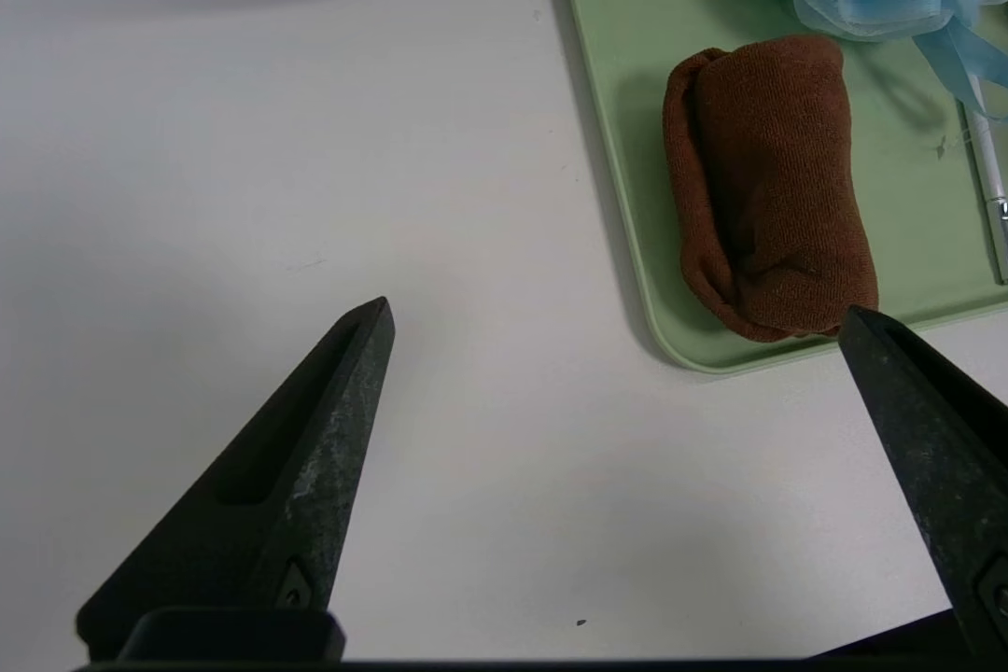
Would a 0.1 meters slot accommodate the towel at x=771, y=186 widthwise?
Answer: Yes
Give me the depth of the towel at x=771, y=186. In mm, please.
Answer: Looks like 244 millimeters.
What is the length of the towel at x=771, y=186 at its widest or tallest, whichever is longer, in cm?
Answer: I'd put the towel at x=771, y=186 at 12.4 centimeters.
